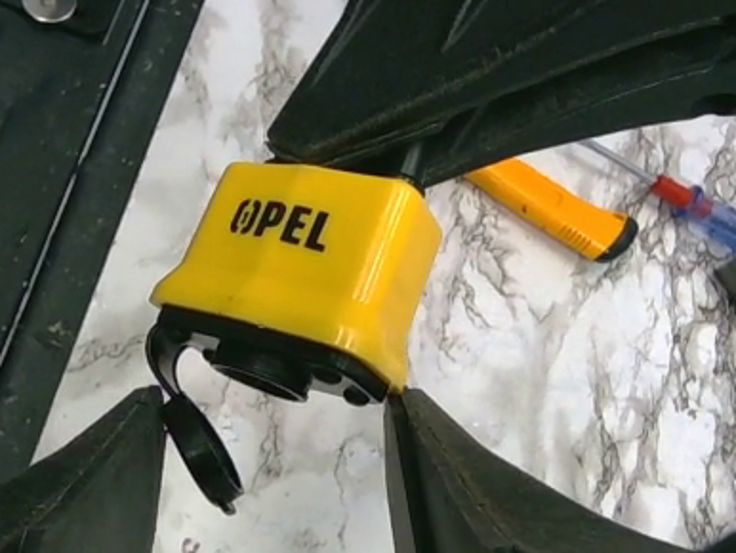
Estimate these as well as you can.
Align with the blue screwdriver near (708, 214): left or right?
Right
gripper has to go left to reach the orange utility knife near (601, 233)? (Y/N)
N
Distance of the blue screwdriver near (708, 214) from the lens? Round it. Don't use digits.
Forty-nine centimetres
